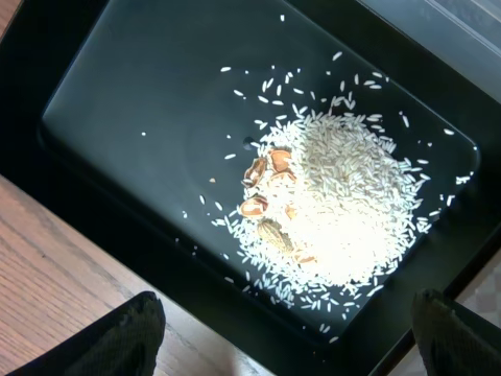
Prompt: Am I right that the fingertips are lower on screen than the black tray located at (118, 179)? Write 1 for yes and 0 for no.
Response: 1.

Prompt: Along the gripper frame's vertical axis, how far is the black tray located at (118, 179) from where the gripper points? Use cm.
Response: 2.1 cm down.

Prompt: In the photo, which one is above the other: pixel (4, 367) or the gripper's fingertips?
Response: The gripper's fingertips.

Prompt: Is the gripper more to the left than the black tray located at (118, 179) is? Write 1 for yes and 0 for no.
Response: 0

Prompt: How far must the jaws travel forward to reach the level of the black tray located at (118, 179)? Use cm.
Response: Approx. 13.4 cm.

